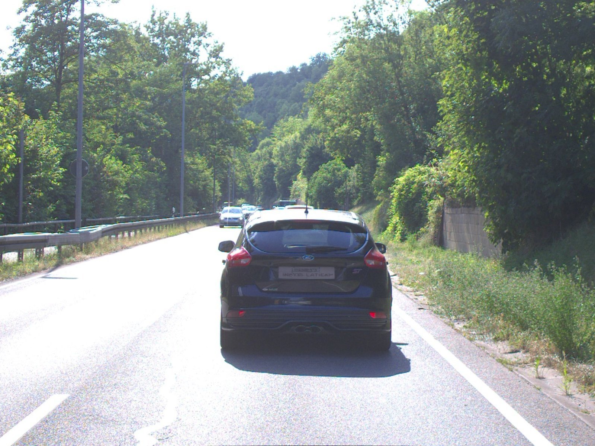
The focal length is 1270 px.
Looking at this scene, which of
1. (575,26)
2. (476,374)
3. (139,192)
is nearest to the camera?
(476,374)

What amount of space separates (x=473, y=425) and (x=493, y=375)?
2667 millimetres

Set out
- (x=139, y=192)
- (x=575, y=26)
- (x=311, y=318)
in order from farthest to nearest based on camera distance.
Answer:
(x=139, y=192), (x=575, y=26), (x=311, y=318)

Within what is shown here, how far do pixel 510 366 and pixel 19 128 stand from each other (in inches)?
1345

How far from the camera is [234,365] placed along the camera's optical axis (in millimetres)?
11951

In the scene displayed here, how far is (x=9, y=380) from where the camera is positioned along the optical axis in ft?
36.2

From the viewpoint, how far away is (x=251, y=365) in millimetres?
11873

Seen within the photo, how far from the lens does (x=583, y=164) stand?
23409mm

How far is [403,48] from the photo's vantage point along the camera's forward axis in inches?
2507

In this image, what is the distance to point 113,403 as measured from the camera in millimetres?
9632

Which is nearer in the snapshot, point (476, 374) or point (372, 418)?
point (372, 418)

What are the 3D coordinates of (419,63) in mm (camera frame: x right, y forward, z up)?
(6053, 63149, 7847)

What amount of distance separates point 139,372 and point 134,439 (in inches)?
128

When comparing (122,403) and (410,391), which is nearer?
(122,403)

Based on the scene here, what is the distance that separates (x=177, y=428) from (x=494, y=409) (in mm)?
2441

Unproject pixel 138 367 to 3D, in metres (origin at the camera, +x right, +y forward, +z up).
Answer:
(-1.47, 11.85, -1.33)

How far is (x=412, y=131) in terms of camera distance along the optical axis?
61716 mm

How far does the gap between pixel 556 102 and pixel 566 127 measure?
79 cm

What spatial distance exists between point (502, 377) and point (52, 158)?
35.3 metres

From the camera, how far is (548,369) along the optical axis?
1190 cm

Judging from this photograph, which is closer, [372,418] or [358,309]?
[372,418]

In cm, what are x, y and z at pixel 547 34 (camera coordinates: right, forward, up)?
(444, 2256, 332)

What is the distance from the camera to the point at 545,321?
46.5ft
